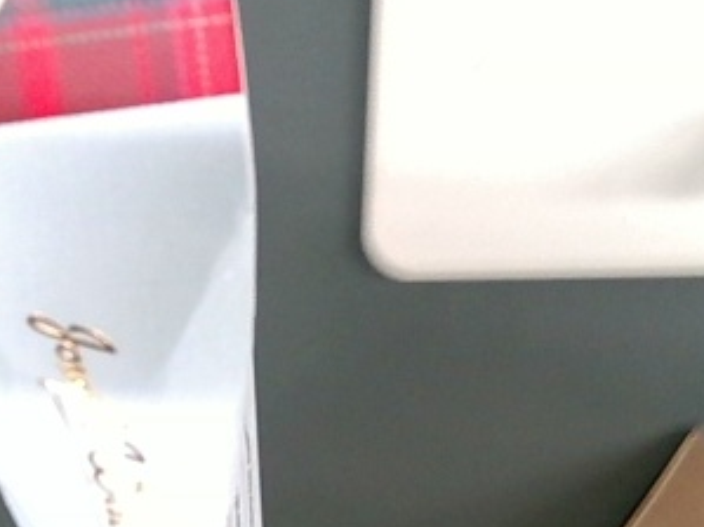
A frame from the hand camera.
Prompt: What's the distance to the surface at <330, 318> from the camera position?
Response: 625 mm from the camera.

Prompt: I need to know which of the surface at <128, 156> and the surface at <483, 99> is farther from the camera.
Response: It would be the surface at <483, 99>.

Prompt: Give the depth of the surface at <465, 401> relative to the camera.
Response: I'd estimate 661 mm.

Prompt: what depth is the surface at <271, 396> at
Response: It's 632 mm away.

Prompt: Report the depth value at the surface at <95, 349>.
Response: Somewhere near 104 mm.

